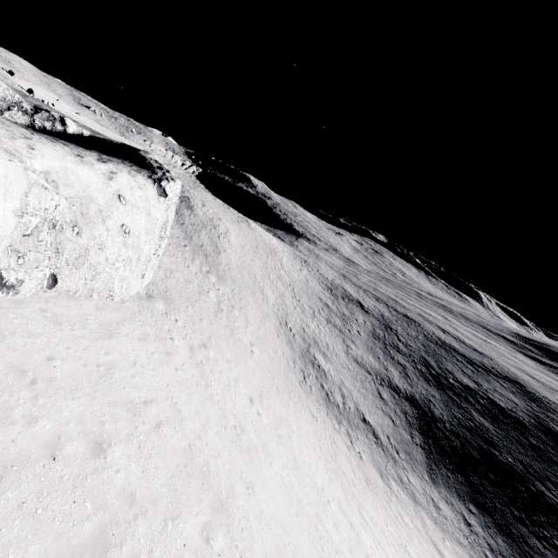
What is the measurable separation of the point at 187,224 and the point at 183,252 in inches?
293

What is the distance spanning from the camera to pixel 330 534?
1316 centimetres

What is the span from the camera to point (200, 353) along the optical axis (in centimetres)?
1819

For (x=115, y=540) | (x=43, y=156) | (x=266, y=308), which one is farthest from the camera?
(x=266, y=308)

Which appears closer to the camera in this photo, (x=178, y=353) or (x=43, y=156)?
(x=43, y=156)

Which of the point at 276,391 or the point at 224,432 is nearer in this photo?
the point at 224,432

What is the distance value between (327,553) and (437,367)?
186 feet

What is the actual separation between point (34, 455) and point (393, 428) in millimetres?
39380

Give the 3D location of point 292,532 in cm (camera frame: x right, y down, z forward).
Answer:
(52, 972, 1071)

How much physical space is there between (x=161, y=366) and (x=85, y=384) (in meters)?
4.68

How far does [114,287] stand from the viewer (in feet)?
46.8

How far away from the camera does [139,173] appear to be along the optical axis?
1653 centimetres

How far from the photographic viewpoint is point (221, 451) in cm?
1144

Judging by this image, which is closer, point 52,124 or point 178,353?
point 178,353

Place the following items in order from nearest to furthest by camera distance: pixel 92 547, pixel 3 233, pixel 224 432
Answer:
pixel 92 547
pixel 3 233
pixel 224 432

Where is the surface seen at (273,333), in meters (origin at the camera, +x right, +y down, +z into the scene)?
(-0.70, 6.68, 34.22)

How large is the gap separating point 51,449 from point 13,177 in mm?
7612

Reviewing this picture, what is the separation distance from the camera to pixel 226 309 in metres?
28.6

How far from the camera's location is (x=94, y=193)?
1245 centimetres

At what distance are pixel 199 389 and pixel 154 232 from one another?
10092mm

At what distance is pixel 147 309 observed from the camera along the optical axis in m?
17.0

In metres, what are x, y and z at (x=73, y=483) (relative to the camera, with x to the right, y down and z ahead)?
(-4.42, 4.40, 6.01)

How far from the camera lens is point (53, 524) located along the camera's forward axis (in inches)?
203
